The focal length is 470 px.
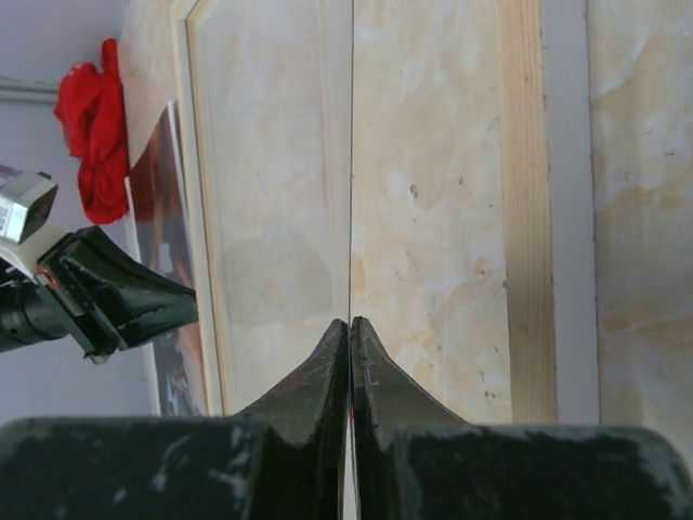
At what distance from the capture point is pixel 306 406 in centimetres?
8.1

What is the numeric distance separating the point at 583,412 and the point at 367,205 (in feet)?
0.407

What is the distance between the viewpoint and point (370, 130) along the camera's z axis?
208mm

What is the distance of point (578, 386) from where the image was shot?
0.127 m

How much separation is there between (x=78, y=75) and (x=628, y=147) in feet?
2.591

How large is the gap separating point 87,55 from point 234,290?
613 millimetres

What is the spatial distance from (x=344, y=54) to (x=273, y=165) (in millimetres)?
96

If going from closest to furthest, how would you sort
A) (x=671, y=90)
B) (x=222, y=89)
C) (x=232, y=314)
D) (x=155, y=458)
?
(x=155, y=458) < (x=671, y=90) < (x=222, y=89) < (x=232, y=314)

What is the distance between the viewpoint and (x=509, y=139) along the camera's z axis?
125mm

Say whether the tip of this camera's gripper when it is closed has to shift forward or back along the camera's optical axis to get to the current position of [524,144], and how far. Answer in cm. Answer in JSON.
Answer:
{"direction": "back", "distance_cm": 2.8}

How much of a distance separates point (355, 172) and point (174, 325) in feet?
0.861

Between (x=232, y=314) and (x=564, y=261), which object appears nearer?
(x=564, y=261)

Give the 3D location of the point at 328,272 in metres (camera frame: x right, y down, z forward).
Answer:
(-0.009, 0.007, 0.251)

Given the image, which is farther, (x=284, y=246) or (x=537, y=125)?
(x=284, y=246)

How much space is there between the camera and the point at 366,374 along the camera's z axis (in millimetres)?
97

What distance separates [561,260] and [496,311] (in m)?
0.043

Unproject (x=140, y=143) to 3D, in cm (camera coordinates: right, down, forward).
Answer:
(-27.7, -15.7, 63.9)

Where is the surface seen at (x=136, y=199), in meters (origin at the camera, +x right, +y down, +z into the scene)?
(-0.292, -0.084, 0.663)

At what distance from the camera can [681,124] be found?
0.107 m

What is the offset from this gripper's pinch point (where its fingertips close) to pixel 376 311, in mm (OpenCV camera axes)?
(12, 2, 69)

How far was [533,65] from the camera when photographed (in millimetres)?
117

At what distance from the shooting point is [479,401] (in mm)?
169

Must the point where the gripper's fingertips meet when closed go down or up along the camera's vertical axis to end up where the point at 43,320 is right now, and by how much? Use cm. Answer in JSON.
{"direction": "down", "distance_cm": 2.7}

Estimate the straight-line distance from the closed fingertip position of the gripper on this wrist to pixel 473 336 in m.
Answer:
0.049

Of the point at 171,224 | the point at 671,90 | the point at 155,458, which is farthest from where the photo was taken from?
the point at 171,224

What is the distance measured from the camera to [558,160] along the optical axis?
11.8 cm

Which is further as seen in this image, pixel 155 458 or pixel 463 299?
pixel 463 299
